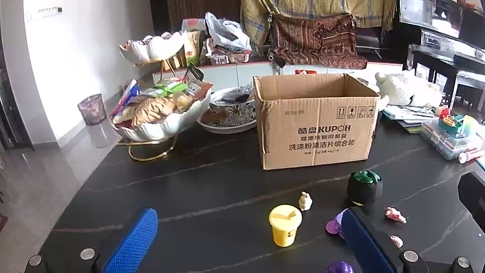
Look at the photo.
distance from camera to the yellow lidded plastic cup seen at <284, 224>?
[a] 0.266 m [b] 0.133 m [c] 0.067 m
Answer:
[a] 0.266 m
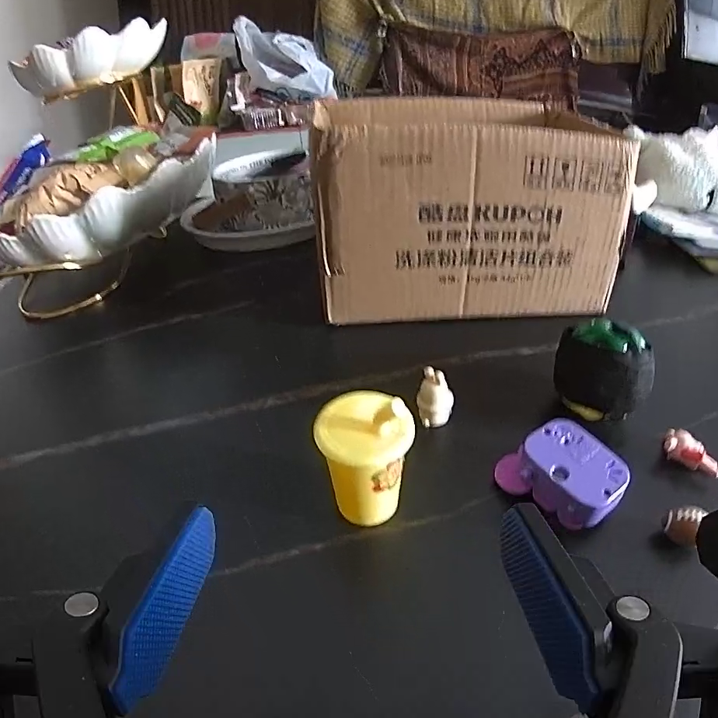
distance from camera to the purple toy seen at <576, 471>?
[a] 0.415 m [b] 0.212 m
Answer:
[b] 0.212 m
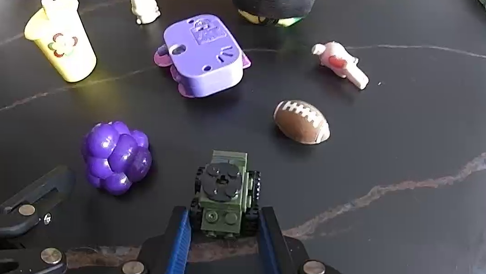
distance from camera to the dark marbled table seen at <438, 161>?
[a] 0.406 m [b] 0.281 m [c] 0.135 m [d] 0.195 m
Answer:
[c] 0.135 m
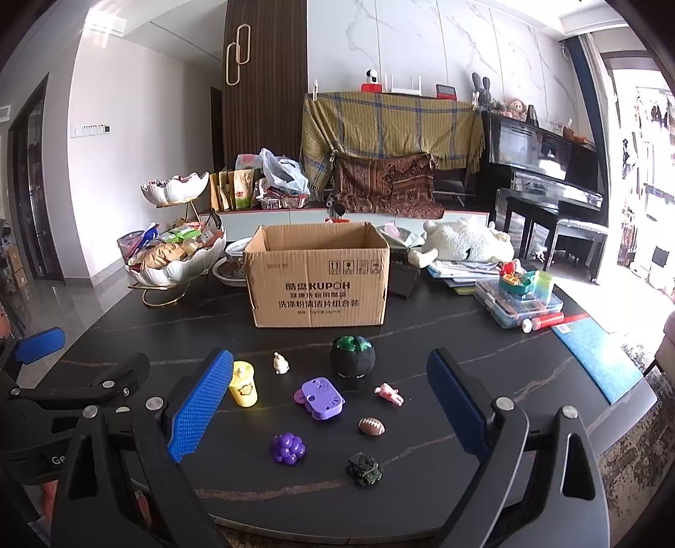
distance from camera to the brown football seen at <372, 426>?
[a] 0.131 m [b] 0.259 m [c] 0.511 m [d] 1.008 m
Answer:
[b] 0.259 m
